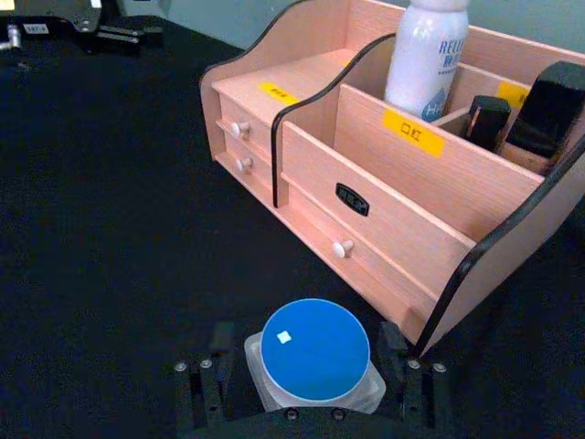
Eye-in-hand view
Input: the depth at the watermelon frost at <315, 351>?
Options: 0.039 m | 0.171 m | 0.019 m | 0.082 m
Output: 0.171 m
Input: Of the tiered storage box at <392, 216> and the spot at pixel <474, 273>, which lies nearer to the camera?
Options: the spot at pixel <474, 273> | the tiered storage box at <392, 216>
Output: the spot at pixel <474, 273>
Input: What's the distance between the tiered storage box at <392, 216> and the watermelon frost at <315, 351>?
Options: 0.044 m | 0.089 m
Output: 0.089 m
